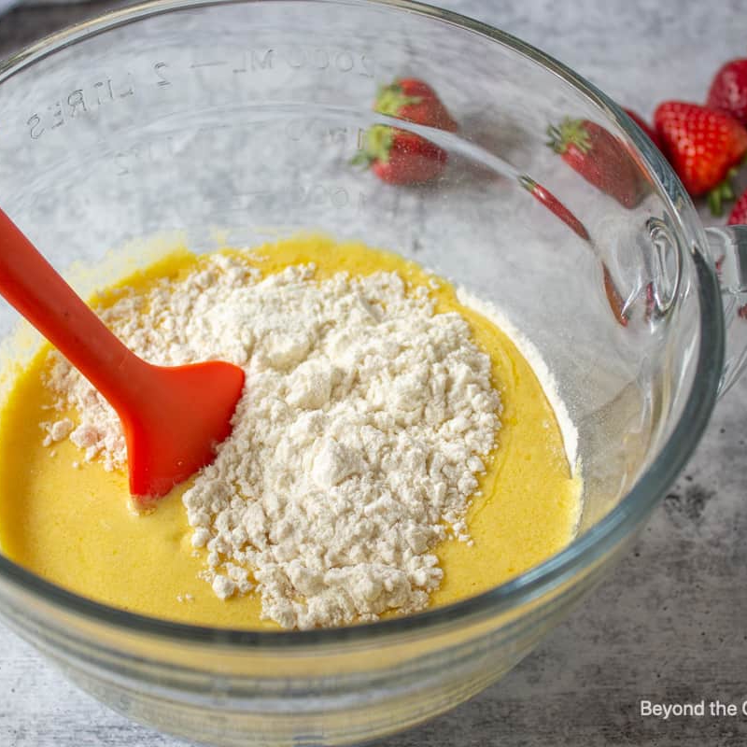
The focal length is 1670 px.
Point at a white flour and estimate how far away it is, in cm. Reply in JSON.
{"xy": [315, 433], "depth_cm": 44.6}
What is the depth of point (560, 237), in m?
0.49
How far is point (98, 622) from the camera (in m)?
0.36
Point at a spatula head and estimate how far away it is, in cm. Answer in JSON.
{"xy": [176, 422], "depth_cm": 44.4}
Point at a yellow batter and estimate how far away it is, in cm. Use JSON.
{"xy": [160, 545], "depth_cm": 44.0}
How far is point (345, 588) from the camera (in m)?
0.42
